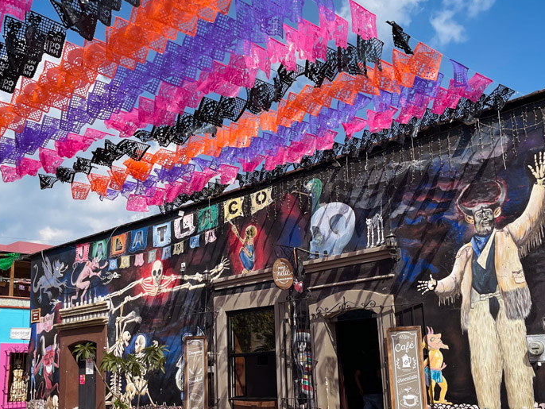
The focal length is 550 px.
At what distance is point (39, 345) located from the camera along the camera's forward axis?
15.5 m

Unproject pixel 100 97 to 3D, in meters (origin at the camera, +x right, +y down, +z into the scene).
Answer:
(-2.12, -1.32, 6.97)

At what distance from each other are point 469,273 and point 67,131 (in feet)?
19.1

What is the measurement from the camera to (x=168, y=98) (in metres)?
7.01

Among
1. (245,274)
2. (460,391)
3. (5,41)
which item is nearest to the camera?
(5,41)

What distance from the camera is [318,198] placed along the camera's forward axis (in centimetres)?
998

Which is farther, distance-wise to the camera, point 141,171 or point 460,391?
point 141,171

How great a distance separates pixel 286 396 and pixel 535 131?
5888mm

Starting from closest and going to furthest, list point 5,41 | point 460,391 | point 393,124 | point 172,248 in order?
point 5,41, point 460,391, point 393,124, point 172,248

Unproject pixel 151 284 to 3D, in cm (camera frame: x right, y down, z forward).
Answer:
(-282, 188, 1279)

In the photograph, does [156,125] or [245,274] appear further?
[245,274]

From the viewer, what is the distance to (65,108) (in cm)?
711

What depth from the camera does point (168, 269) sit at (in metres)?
12.6

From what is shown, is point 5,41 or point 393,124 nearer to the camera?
point 5,41

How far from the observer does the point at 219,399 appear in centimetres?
1063

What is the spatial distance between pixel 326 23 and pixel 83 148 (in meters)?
4.01

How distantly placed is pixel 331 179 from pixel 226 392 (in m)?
4.62

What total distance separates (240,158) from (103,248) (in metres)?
6.98

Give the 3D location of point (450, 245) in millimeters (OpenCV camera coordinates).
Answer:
(2598, 593, 7909)

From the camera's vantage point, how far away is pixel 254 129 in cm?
815

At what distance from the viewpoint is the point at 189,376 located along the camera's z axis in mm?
11067

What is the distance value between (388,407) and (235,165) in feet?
15.2

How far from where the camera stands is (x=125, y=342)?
13023 millimetres
